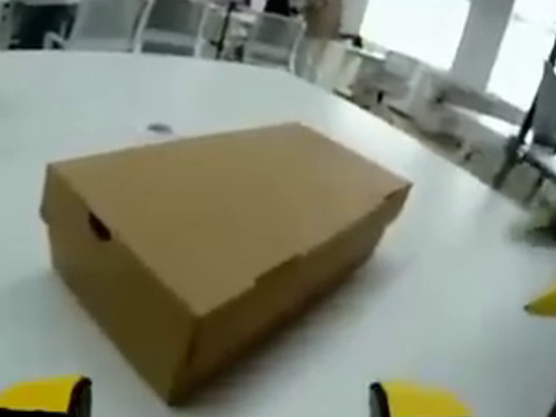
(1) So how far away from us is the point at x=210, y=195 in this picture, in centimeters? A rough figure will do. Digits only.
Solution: 26
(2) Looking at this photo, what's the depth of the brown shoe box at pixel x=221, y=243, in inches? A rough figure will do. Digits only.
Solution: 8
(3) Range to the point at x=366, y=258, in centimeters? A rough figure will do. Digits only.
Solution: 41
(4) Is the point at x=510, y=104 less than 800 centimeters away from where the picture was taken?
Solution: yep
